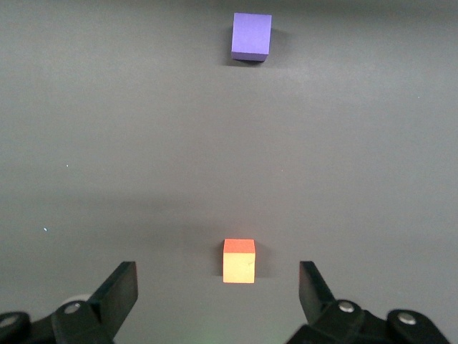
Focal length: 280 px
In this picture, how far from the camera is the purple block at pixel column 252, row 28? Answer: ~17.6 in
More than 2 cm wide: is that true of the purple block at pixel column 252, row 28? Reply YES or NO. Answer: YES
